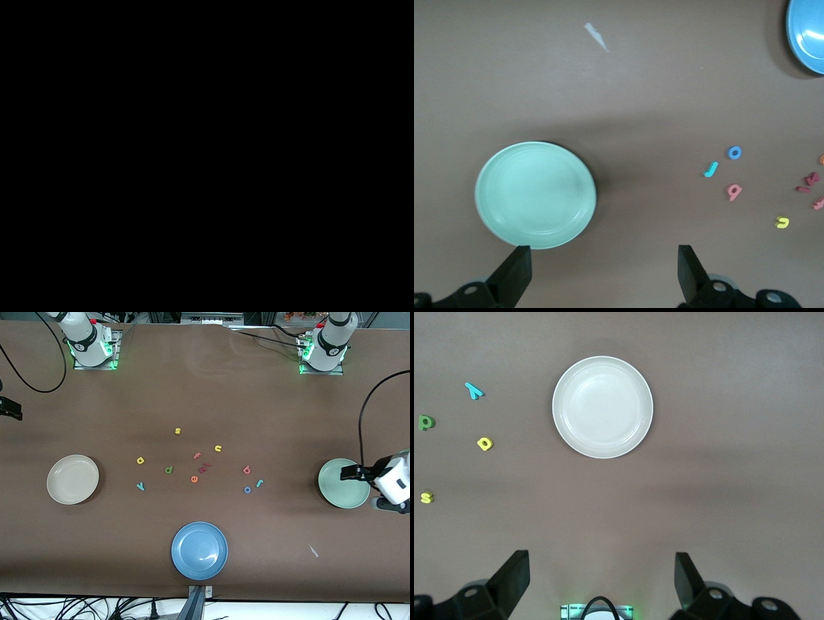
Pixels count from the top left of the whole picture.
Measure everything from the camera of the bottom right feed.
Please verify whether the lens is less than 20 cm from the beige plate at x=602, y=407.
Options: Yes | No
No
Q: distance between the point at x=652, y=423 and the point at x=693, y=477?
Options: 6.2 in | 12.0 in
6.2 in
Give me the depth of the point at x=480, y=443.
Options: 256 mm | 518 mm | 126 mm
518 mm
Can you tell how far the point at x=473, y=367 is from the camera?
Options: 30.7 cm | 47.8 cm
47.8 cm
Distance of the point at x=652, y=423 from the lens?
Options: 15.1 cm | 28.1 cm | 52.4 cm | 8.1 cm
52.4 cm
